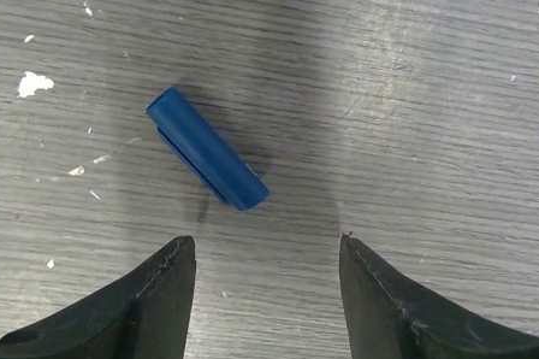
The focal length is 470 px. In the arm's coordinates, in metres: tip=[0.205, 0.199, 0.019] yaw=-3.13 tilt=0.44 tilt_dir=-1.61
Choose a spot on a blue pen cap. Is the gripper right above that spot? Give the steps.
Blue pen cap: pixel (184, 129)
Spot straight below the gripper: (263, 229)
Error right in the image ≈ -0.022 m
Error up in the image ≈ 0.038 m
Image right, in the arm's axes = (cos(yaw), sin(yaw)) = (cos(-3.13), sin(-3.13)) = (-1.000, -0.012)
Image up, in the arm's axes = (-sin(yaw), cos(yaw)) = (0.012, -1.000)
Move = error right × image right + error up × image up = -0.022 × (-1.000, -0.012) + 0.038 × (0.012, -1.000) = (0.022, -0.038) m
Goal = tip + move = (0.205, 0.199) + (0.022, -0.038) = (0.227, 0.161) m
Distance to move = √(0.022² + (-0.038)²) = 0.044 m
Lined up (within 0.02 m)? 0.044 ≥ 0.02, so no
